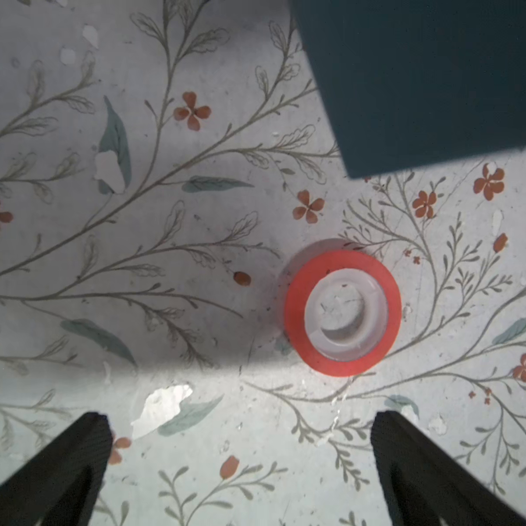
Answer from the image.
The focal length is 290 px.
Q: Measure the width of the red tape roll from the image. I need it in inches. Tell me briefly.
A: Roughly 2.1 inches.
Q: What's the z-distance of the red tape roll from the camera? I need it in inches. Tell me briefly.
A: Around 5.2 inches.
